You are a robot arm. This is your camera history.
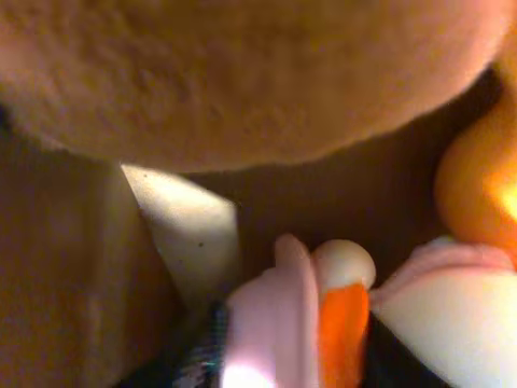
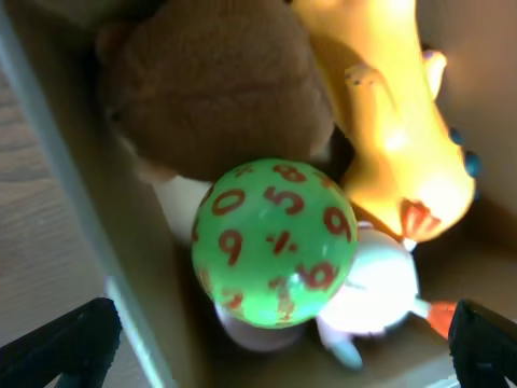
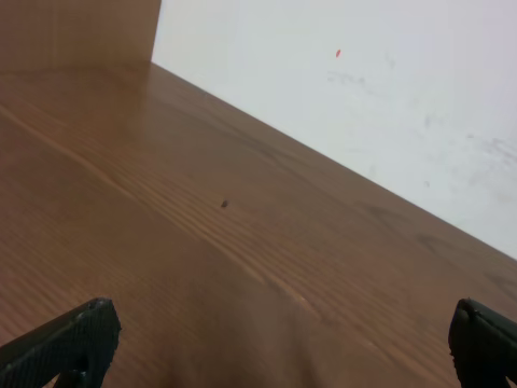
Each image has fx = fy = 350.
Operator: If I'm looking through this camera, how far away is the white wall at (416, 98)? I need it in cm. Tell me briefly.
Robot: 53.1 centimetres or so.
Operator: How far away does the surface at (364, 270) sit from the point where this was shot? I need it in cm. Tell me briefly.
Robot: It's about 40.0 centimetres away.
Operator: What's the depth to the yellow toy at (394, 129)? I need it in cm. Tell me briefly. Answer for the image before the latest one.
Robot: Maybe 14.8 centimetres.
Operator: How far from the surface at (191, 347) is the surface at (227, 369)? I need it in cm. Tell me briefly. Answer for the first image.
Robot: About 1.9 centimetres.
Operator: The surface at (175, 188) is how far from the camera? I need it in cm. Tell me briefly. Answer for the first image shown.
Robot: 12.3 centimetres, roughly.
